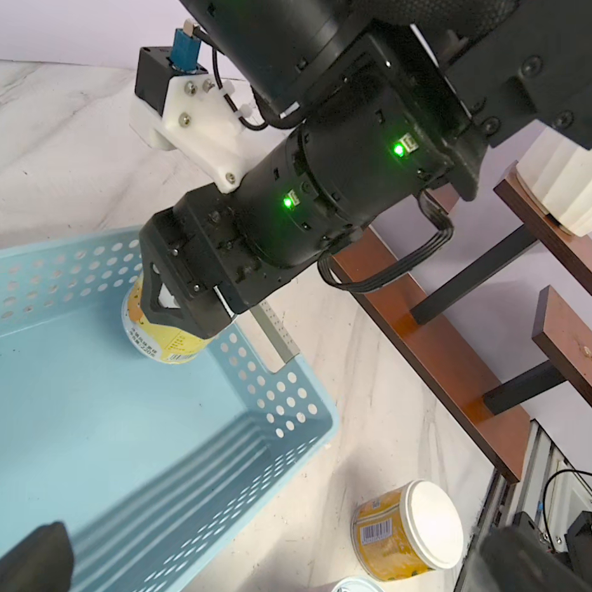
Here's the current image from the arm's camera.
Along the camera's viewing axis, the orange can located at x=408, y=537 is 350 mm out.
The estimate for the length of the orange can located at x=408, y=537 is 96 mm.
